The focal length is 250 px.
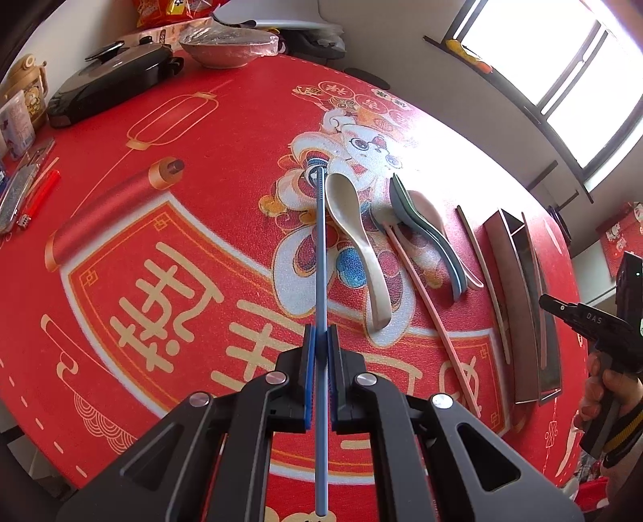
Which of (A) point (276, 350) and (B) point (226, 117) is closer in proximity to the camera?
(A) point (276, 350)

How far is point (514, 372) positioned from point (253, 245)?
12.84 inches

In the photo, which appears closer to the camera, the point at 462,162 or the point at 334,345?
the point at 334,345

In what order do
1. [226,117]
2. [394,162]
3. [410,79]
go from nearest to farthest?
[226,117]
[394,162]
[410,79]

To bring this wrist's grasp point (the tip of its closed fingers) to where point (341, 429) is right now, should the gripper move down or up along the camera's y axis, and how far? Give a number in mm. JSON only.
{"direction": "down", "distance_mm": 17}

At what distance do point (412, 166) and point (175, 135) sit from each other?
1.046 feet

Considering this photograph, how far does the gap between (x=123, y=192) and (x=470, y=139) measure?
4.853 feet

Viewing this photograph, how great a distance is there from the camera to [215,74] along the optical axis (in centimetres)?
31.6

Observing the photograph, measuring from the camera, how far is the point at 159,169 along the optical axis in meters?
0.198

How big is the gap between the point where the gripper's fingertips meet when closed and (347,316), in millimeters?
63

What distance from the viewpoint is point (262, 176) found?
0.751 ft

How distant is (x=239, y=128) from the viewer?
255mm

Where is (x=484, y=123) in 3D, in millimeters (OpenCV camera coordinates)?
(875, -763, 925)

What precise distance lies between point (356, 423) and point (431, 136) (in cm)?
50.5

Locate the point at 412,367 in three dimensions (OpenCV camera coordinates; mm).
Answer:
(78, 83, 184)

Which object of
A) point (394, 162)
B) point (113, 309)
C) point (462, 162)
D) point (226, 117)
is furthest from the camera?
point (462, 162)

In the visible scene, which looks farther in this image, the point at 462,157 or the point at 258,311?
the point at 462,157

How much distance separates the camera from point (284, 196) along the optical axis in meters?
0.224

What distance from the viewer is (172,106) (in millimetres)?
249

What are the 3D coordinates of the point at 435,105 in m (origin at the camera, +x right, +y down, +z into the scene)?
(0.591, -0.828, 0.966)

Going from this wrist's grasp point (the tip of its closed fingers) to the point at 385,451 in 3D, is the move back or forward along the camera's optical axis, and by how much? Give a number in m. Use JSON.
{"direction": "back", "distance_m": 0.082}

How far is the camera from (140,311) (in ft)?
0.467

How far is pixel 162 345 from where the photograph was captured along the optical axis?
0.139m

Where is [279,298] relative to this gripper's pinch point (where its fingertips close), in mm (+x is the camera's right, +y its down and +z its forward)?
(-29, -11, 49)

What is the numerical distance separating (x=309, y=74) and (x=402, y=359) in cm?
52.7

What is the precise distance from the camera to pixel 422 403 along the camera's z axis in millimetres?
72

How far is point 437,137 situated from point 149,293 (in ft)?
1.761
